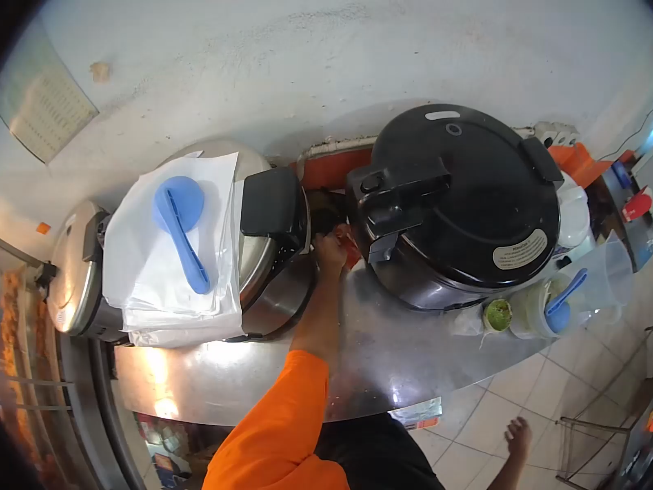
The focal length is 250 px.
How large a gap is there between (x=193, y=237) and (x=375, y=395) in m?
0.555

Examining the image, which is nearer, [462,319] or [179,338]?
[179,338]

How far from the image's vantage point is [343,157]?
0.708 m

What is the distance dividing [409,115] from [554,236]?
1.121 ft

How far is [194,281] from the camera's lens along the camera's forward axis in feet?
1.006

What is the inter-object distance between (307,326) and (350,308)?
0.237 m

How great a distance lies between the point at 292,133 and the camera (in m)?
0.530

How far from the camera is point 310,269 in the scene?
0.649m

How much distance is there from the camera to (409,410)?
3.510 ft

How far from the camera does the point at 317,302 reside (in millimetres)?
489

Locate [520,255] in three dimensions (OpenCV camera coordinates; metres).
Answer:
(0.286, 0.016, 0.291)

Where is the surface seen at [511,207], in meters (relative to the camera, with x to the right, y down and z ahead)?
(0.296, -0.062, 0.322)

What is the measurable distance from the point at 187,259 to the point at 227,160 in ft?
0.606

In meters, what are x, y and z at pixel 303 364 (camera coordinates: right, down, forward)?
(-0.036, 0.171, 0.332)

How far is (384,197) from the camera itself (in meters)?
0.324

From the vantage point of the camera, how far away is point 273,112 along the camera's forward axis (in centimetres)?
46.8

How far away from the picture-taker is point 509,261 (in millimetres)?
291

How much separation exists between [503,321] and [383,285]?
36.2cm

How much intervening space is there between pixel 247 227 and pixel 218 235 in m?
0.048

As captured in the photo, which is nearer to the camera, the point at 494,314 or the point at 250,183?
the point at 250,183
